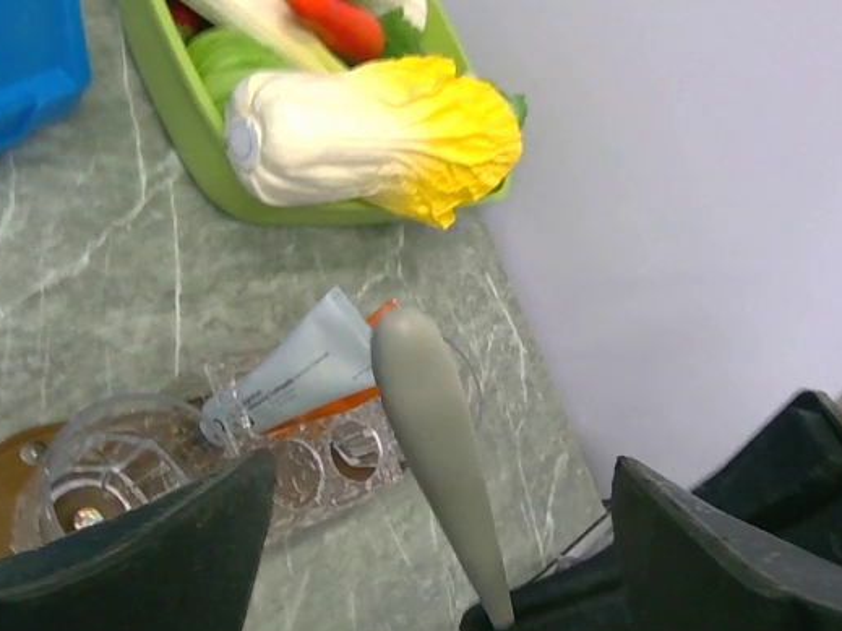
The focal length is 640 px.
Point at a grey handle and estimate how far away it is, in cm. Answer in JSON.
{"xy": [412, 364], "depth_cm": 10.4}
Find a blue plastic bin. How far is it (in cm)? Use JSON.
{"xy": [20, 64], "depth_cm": 36.9}
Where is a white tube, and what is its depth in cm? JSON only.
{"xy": [318, 365], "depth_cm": 30.7}
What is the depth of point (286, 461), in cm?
33.4
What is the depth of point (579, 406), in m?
0.789
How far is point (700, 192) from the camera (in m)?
0.653
